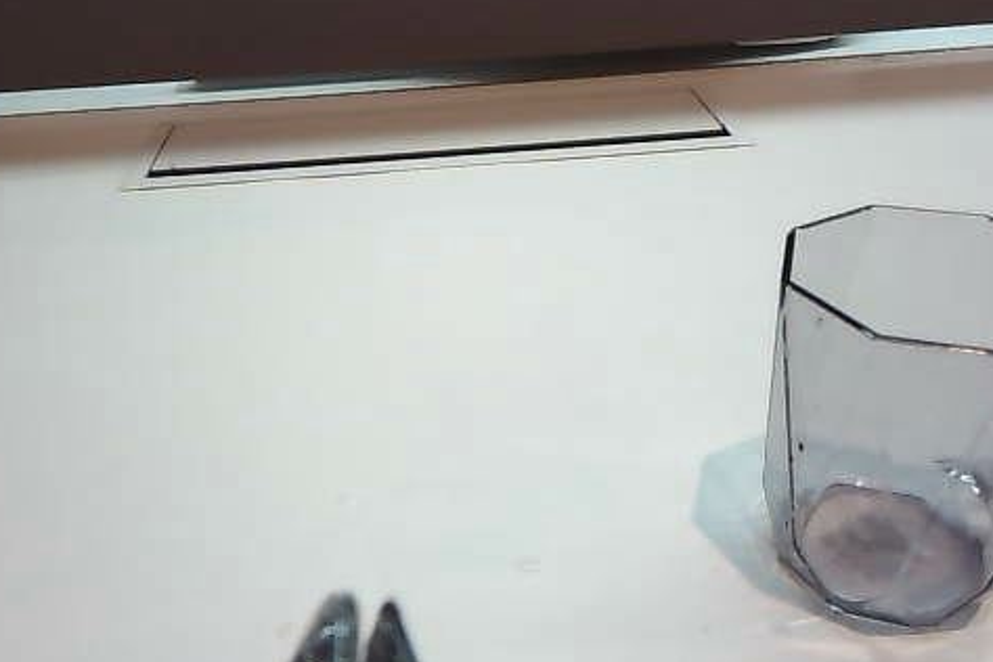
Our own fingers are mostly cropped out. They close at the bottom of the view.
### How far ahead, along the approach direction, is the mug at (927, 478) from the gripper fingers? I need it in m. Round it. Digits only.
0.12

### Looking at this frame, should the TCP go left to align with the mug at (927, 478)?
no

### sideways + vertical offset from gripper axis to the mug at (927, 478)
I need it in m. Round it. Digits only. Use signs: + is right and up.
(0.13, -0.09)

